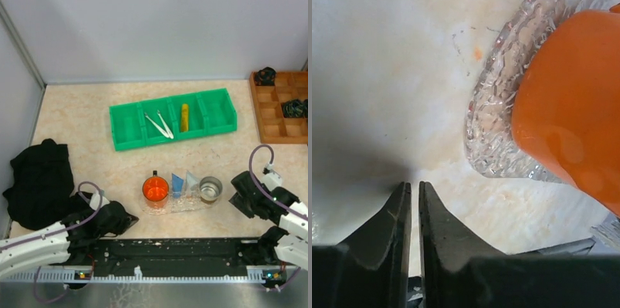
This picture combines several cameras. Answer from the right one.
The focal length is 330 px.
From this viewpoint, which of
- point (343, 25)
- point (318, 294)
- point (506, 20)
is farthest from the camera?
point (506, 20)

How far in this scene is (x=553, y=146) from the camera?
0.534 ft

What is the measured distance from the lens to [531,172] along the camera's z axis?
0.810 feet

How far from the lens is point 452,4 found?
0.12 meters

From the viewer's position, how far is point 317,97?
93 millimetres

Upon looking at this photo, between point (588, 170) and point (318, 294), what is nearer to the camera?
point (318, 294)

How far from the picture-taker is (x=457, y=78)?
0.14 metres

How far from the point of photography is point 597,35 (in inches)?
5.97

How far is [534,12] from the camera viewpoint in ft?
0.51

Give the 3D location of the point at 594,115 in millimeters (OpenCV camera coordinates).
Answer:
(51, -16, 143)

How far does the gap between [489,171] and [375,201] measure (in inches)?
3.20

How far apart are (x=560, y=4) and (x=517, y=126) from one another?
62mm

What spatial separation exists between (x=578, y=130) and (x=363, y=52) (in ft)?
0.31

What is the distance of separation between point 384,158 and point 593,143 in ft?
0.28

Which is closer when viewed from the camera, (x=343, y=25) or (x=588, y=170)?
(x=343, y=25)

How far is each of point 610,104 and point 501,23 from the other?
0.177 feet

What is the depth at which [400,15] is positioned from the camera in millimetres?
101

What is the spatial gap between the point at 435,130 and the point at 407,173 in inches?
0.88

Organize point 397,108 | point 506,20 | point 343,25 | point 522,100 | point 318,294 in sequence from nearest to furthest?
point 318,294 < point 343,25 < point 397,108 < point 506,20 < point 522,100

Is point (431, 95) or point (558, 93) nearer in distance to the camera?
point (431, 95)

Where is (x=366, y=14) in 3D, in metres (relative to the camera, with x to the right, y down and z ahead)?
(-0.029, -0.040, 0.092)

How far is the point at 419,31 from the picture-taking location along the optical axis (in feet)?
0.36

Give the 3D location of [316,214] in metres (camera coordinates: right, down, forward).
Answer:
(-0.055, 0.022, 0.116)
